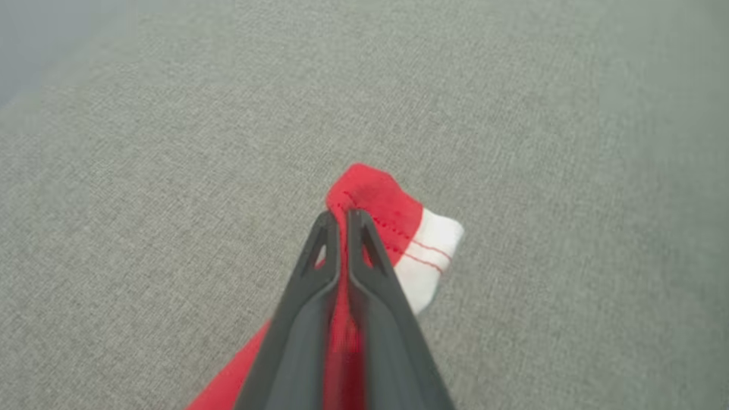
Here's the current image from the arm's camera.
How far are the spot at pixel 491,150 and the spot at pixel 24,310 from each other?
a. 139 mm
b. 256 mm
b.
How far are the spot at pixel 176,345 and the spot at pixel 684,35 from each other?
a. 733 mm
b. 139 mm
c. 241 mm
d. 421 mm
d.
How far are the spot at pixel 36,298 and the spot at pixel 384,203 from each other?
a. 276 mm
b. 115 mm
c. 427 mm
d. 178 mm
d.
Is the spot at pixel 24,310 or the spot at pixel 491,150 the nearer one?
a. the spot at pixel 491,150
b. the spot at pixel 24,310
b.
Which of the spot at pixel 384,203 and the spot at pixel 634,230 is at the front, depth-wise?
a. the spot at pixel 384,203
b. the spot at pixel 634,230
a.
